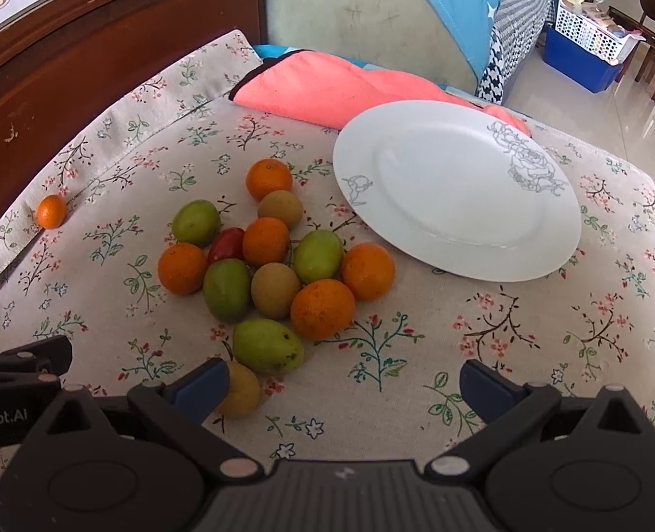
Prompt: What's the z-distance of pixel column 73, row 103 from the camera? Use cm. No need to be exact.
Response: 26

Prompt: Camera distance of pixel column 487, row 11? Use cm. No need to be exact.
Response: 31

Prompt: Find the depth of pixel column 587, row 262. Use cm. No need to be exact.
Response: 23

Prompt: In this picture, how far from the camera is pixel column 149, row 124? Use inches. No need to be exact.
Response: 13

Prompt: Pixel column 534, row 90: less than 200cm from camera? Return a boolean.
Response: true

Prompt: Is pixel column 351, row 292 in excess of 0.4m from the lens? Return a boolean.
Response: false

